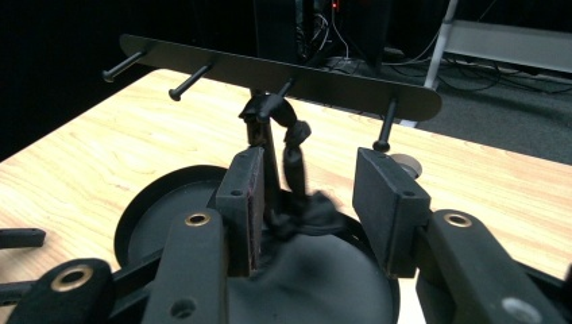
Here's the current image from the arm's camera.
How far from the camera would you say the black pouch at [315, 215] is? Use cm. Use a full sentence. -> The black pouch at [315, 215] lies at roughly 25 centimeters from the camera.
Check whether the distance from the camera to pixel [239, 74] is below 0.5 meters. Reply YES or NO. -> YES.
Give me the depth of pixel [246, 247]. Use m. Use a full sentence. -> The camera is separated from pixel [246, 247] by 0.07 meters.
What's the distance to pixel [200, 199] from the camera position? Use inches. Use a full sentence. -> From where the picture was taken, pixel [200, 199] is about 14 inches away.
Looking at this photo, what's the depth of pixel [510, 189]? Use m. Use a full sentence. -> From the viewpoint of this photo, pixel [510, 189] is 0.34 meters away.
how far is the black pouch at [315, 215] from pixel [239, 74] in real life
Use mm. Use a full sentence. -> The real-world distance between pixel [239, 74] and the black pouch at [315, 215] is approximately 127 millimeters.
